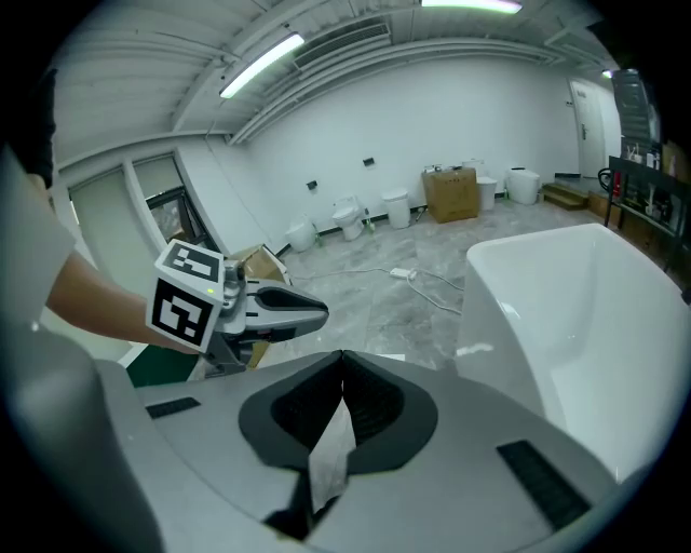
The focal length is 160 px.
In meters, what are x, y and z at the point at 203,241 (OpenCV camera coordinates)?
(-2.448, -0.559, 2.283)

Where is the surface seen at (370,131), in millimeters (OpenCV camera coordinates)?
(428, -2316, 2136)

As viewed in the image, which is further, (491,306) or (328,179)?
(328,179)

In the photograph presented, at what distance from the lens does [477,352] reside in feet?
1.315

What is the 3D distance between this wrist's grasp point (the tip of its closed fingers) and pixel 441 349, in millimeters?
898

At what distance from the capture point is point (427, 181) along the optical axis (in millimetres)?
2082

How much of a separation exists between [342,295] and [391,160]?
2.393 m

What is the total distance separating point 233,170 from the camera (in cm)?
241.9

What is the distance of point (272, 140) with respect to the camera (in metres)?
2.515

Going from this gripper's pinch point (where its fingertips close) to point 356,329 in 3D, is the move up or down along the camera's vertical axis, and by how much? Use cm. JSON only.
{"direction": "down", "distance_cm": 33.3}

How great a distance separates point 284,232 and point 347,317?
303.8 cm

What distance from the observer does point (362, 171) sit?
8.400 feet

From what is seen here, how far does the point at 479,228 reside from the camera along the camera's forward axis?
155.2 cm

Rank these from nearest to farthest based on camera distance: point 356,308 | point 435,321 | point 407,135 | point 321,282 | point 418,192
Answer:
point 435,321
point 356,308
point 321,282
point 407,135
point 418,192

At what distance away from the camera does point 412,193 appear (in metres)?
2.566

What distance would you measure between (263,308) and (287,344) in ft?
3.860

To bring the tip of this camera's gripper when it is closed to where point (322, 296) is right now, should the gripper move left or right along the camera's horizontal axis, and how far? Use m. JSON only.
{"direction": "left", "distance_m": 0.210}

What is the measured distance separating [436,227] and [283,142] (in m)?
3.095

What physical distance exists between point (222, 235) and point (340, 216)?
6.338 ft

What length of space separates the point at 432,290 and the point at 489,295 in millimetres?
870

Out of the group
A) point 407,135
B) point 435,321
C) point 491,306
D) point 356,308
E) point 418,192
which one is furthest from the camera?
point 418,192

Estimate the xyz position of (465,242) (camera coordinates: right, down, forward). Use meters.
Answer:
(1.249, -0.320, 1.437)

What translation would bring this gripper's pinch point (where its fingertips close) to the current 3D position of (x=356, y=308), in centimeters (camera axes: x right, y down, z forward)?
(10.3, 22.0, 114.9)

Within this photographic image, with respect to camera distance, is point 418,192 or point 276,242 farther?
point 276,242

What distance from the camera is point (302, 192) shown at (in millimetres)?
3018

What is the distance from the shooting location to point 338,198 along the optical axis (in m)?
2.944
